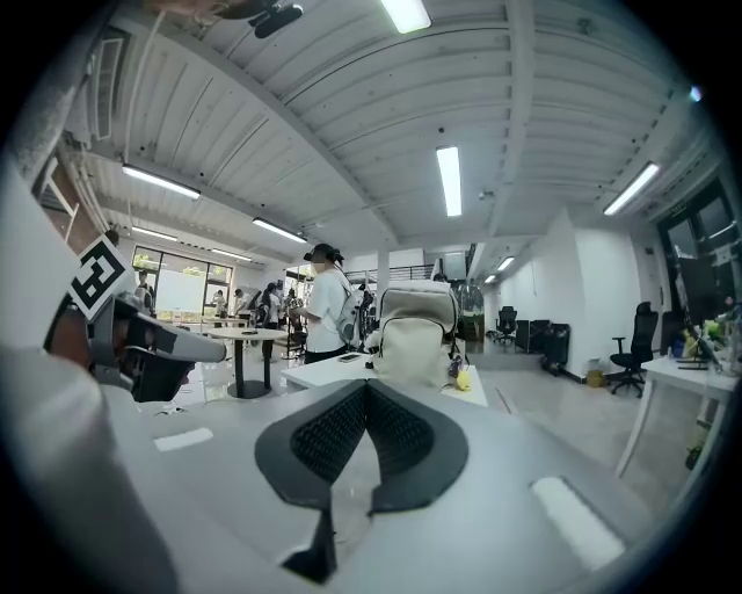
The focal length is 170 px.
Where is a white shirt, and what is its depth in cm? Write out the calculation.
Location: (328, 294)
Opposite edges: (323, 351), (328, 270)
Size in the image = sqrt((328 - 323)**2 + (351 - 270)**2) = 81 px
Physical size ~ 60.2 cm
Distance = focal length * physical size / size in the image = 170 * 60.2 / 81 = 126.3 cm
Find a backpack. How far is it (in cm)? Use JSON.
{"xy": [419, 312], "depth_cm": 67.1}
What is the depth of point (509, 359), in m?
3.092
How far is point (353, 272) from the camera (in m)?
4.818
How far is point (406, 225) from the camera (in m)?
3.514
